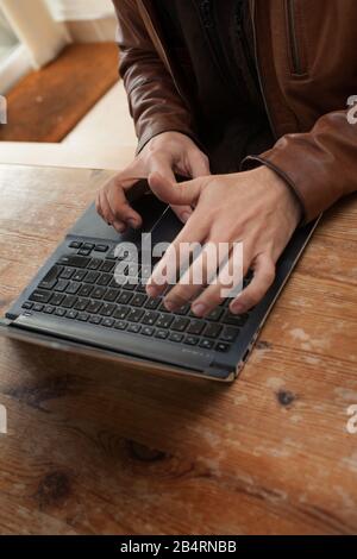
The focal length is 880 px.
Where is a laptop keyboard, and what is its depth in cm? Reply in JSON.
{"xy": [125, 301], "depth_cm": 109.4}
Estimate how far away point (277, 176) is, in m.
1.09
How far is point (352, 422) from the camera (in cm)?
93.7
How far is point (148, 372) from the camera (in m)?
1.06
